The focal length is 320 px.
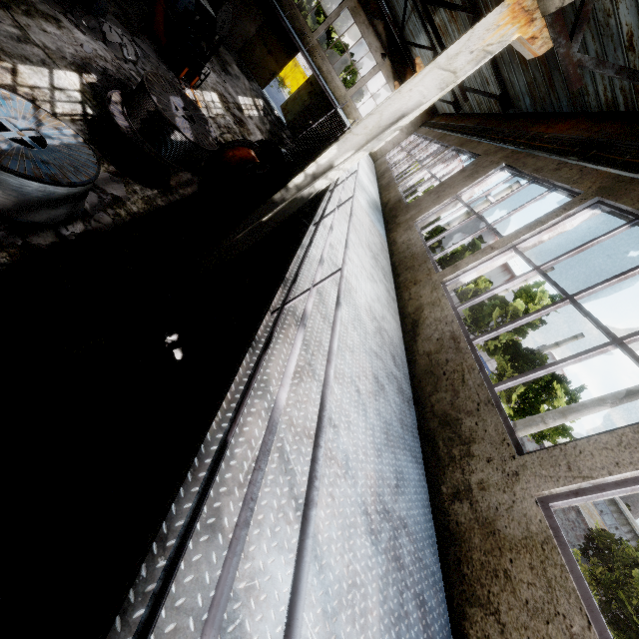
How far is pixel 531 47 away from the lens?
4.52m

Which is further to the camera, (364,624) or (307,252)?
(307,252)

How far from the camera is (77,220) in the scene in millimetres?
5953

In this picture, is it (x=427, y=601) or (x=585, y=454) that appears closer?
(x=427, y=601)

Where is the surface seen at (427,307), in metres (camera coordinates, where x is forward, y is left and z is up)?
(5.72, -1.94, 0.22)

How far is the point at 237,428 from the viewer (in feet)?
5.39

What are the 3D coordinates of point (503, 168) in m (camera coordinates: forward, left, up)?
(8.46, -4.88, 4.01)

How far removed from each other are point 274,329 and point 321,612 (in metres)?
1.49

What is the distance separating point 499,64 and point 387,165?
9.87 m

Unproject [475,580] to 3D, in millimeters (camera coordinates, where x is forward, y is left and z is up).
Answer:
(2508, -1226, -2049)

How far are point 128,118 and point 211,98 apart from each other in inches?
368

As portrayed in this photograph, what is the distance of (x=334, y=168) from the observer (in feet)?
18.4

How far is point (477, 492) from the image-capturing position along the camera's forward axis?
9.73 feet

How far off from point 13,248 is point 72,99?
494 centimetres

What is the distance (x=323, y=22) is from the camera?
842 inches

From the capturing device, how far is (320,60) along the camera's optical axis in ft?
73.7

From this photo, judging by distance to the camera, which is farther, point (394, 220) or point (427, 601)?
point (394, 220)

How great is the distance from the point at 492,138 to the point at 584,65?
5.59 meters

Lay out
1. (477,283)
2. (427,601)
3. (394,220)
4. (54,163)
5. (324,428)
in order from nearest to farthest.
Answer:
(324,428), (427,601), (54,163), (394,220), (477,283)

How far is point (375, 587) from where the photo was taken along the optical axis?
1933 mm

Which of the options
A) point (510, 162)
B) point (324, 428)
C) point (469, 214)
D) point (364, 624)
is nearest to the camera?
point (324, 428)

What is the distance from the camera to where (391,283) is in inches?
280

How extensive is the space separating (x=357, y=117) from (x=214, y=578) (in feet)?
92.4
